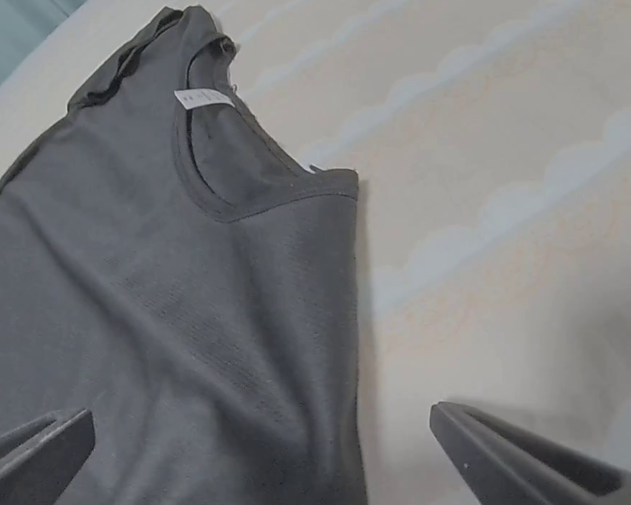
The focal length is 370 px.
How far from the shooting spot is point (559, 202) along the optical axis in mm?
114

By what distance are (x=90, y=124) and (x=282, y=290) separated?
0.963 ft

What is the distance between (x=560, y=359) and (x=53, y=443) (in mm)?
131

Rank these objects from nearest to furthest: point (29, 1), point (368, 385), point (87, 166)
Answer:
point (368, 385) → point (87, 166) → point (29, 1)

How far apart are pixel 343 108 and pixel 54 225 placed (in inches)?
8.94

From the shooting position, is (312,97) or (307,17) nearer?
(312,97)

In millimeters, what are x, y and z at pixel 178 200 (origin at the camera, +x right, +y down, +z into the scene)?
(-74, -28, 191)

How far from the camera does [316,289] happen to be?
0.130 m

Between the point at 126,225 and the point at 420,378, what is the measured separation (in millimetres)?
177

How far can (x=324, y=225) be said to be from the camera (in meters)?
0.141

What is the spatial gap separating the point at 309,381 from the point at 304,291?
0.032m

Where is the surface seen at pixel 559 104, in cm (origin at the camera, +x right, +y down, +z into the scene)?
(9.7, -5.5, 12.8)

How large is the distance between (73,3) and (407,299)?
1779 millimetres

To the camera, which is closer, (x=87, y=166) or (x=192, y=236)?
(x=192, y=236)

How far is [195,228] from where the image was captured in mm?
174

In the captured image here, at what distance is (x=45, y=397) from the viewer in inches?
6.47

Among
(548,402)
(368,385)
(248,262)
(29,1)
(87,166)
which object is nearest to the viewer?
(548,402)

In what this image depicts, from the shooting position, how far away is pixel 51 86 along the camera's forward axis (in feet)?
1.598

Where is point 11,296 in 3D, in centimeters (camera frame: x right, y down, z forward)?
(-23.3, 3.8, 22.9)

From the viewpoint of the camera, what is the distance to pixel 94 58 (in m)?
0.426

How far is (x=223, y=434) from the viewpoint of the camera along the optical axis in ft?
0.391

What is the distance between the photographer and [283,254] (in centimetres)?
14.2
